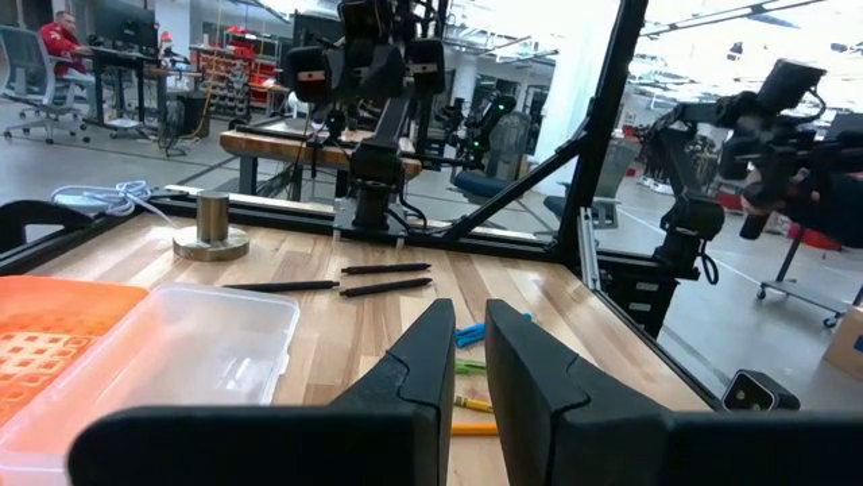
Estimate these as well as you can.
- by how far is the yellow marker at pixel 472,404 above or below the gripper axis in the wrist cam image
(Unit: mm)
- 207mm down
- How far ahead of the fingertips is the yellow marker at pixel 472,404, measured along the gripper's pointing direction (mm)?
- 219mm
